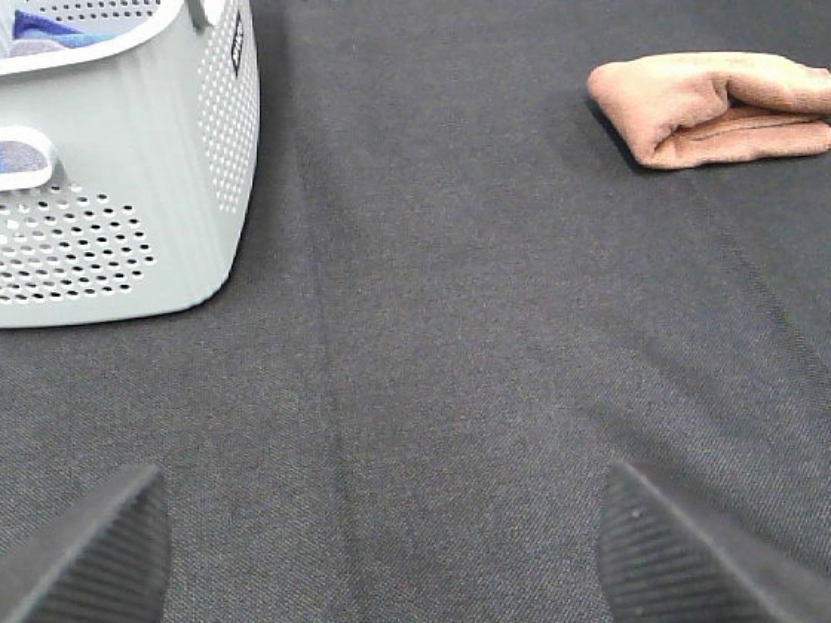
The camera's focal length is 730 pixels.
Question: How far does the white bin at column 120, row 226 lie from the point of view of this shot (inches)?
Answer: Approximately 15.8in.

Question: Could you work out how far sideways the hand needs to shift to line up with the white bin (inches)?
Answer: Left by 5.5in.

